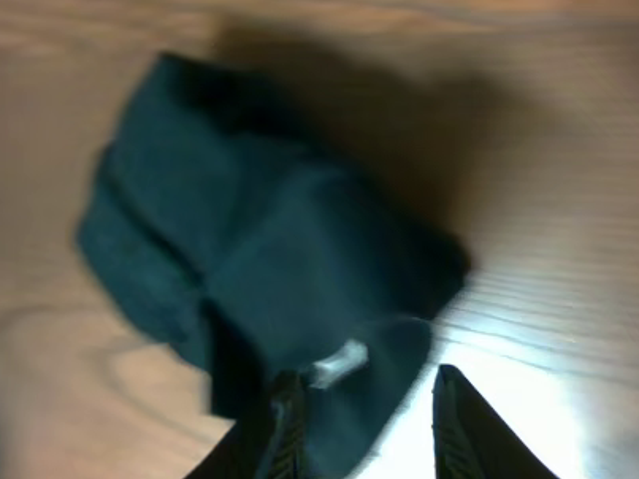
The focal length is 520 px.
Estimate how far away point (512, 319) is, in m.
0.259
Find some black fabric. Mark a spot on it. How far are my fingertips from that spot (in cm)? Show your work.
Where the fingertips would meet: pixel (363, 409), depth ≈ 9.5 cm
Black fabric: pixel (262, 262), depth ≈ 21.7 cm
Forward = object depth - fingertip depth = 21.7 - 9.5 = 12.2 cm
Right of the fingertips ≈ -4.3 cm
Down from the fingertips ≈ -1.7 cm
Straight-line distance = √(forward² + right² + down²) = √(12.2² + (-4.3)² + (-1.7)²) = 13.0 cm
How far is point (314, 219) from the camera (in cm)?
19.6
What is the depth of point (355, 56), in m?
0.277
